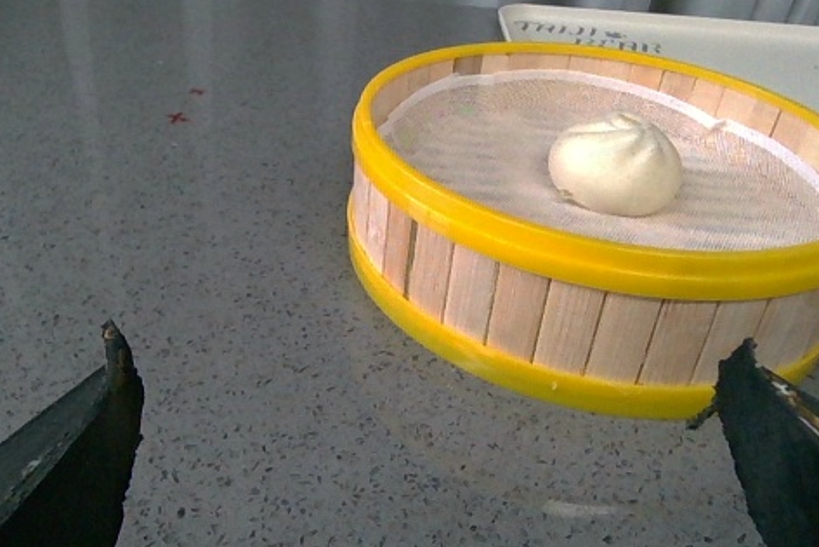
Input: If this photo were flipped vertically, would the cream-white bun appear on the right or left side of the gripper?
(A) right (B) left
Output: (A)
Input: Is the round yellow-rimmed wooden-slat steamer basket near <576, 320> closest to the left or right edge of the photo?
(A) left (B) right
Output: (B)
